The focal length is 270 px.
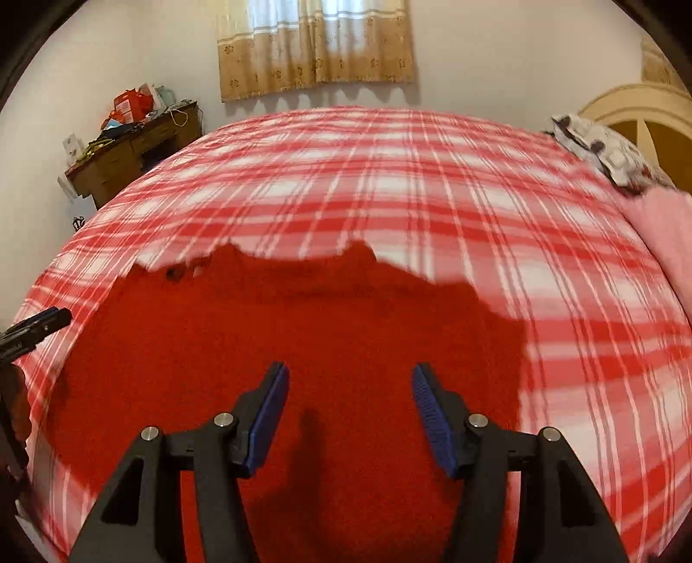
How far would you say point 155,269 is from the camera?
0.806ft

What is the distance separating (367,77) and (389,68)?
6.89 inches

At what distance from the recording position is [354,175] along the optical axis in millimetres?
345

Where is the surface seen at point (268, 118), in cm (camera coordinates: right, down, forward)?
(-27.7, -61.1, 73.6)

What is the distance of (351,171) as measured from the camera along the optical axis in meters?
0.36

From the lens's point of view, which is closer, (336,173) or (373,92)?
(336,173)

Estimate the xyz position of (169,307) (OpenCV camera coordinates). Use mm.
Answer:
(-161, 10, 199)

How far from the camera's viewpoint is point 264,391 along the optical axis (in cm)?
9.2

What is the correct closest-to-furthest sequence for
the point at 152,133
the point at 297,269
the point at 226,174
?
the point at 297,269 → the point at 226,174 → the point at 152,133

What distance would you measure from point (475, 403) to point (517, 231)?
0.690 feet

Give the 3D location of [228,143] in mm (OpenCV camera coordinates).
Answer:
(-319, -400, 566)

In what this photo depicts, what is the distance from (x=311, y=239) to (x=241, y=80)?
2.19 m

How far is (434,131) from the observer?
1.639 ft

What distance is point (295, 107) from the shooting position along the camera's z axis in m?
1.68

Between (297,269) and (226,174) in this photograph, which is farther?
(226,174)

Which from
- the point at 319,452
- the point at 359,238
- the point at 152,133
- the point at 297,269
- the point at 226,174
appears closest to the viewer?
the point at 319,452

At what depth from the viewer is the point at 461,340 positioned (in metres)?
0.16

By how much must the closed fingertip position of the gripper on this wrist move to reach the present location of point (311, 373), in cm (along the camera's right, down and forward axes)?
(-2.4, 1.0, 2.4)

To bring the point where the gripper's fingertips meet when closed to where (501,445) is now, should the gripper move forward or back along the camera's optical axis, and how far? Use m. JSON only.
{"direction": "back", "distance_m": 0.069}

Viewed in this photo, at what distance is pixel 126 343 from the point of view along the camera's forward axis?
0.580 ft

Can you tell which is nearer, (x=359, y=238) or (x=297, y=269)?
(x=297, y=269)

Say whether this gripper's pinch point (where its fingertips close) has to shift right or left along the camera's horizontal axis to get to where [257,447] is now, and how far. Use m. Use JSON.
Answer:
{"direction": "left", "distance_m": 0.030}

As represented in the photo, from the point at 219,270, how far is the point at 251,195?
0.17 metres

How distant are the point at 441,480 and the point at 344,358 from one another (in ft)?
0.30

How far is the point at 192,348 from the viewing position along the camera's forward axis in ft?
0.56

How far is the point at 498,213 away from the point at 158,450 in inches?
13.84

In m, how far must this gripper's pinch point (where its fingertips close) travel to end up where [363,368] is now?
0.03
